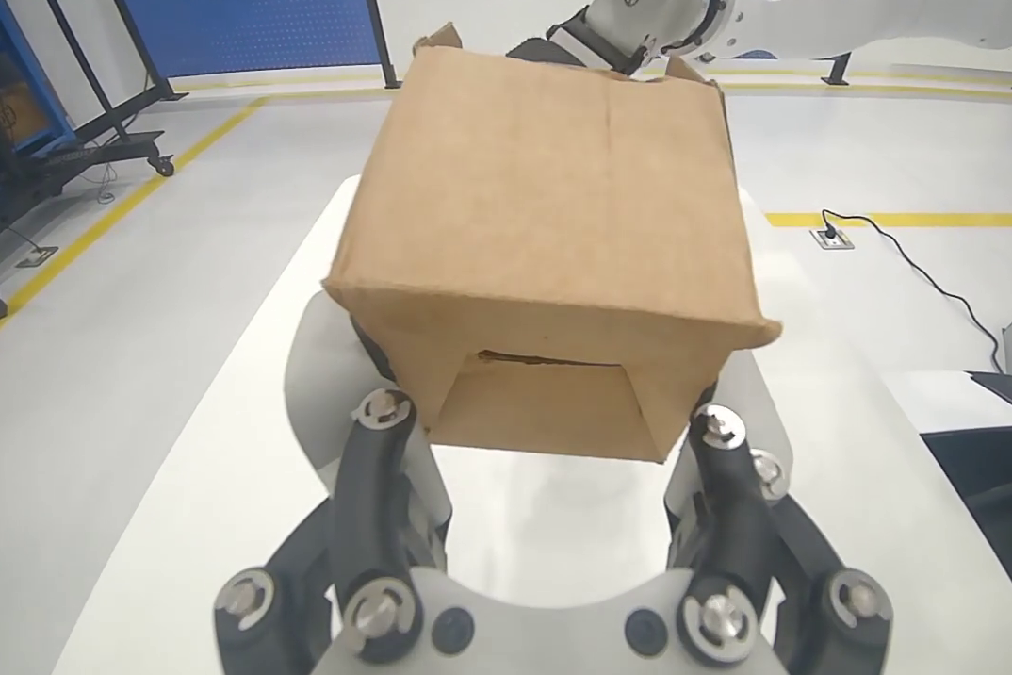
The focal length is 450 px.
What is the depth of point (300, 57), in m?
2.775
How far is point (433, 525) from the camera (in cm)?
9.2
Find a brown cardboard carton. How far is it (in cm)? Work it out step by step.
Location: (542, 255)
Edge pixels: (346, 224), (751, 277)
Apparent size = sqrt((751 - 346)^2 + (277 - 224)^2) = 408 px
True size ≈ 7.6 cm
Distance from the camera = focal length * true size / apparent size = 450 * 7.6 / 408 = 8.4 cm
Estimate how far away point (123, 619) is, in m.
0.245
